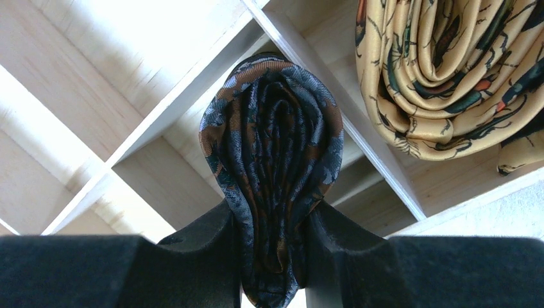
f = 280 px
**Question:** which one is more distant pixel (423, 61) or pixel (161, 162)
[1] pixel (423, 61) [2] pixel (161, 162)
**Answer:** 2

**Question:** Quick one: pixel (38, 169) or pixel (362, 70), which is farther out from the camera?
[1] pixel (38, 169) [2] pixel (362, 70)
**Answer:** 1

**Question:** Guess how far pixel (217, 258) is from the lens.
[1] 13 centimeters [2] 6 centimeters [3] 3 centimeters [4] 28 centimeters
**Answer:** 2

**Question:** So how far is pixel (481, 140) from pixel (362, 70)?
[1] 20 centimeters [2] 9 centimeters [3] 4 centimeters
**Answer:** 3

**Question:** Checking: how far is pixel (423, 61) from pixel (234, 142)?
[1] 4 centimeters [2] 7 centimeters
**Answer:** 2

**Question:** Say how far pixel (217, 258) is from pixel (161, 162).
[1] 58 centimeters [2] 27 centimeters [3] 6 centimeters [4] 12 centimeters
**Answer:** 4

